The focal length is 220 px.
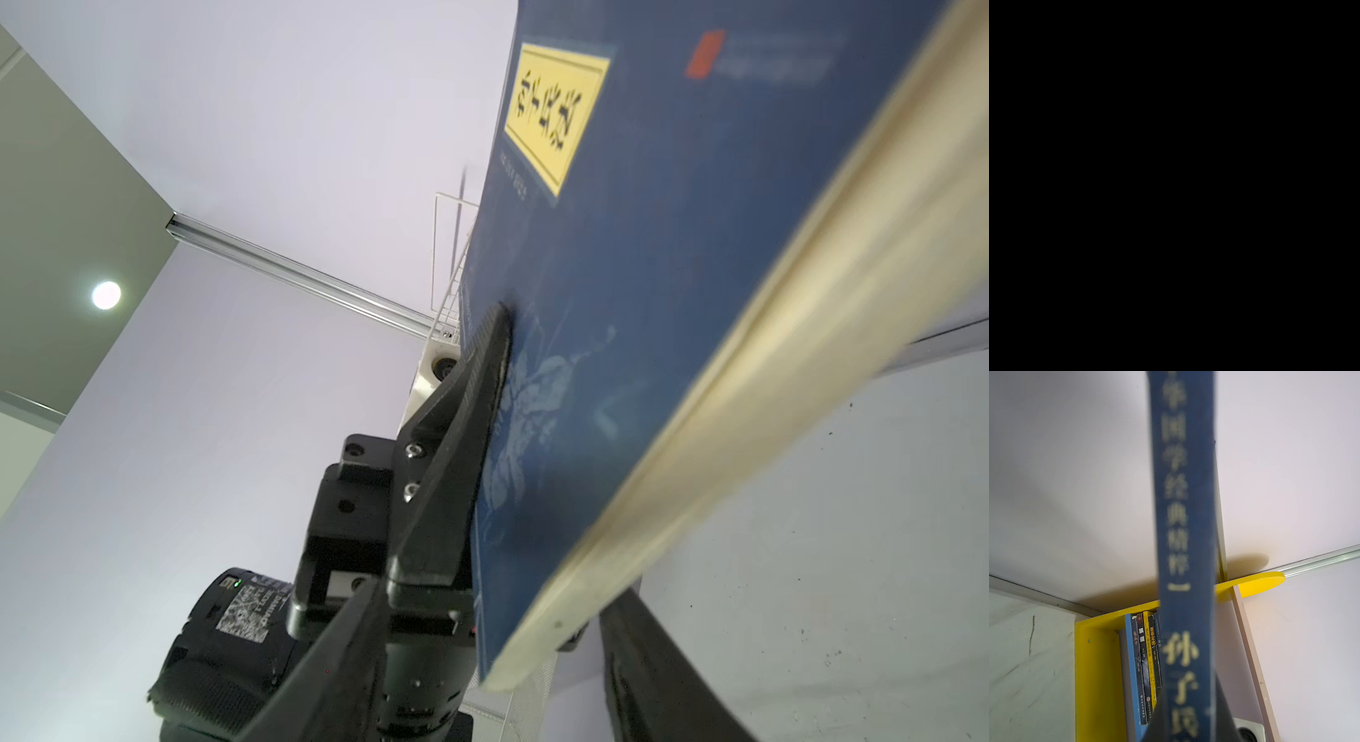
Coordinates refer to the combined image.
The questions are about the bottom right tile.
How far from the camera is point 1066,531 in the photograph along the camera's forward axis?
345 mm

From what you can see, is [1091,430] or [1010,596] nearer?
[1091,430]

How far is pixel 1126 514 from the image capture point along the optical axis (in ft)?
1.088

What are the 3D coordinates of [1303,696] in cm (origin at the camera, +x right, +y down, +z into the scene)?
(35.4, 35.8, 56.6)

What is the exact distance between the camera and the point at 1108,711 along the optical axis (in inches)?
23.35

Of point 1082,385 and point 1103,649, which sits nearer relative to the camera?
point 1082,385

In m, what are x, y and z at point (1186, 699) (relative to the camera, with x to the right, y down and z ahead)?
(0.003, 0.032, 0.052)

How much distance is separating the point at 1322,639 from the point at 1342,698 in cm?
14.0

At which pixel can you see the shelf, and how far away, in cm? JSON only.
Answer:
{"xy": [1096, 681], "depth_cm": 58.1}

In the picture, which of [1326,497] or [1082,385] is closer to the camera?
[1082,385]

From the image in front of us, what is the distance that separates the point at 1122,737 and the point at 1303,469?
75.0 cm

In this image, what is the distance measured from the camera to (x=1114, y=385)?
0.611 feet

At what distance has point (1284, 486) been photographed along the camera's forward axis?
31.9 centimetres

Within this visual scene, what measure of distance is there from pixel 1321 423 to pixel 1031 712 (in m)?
0.597

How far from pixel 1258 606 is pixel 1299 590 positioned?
0.136 meters

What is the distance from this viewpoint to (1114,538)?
0.383 m

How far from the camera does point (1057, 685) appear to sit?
1.529ft

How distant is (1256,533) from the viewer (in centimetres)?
43.0
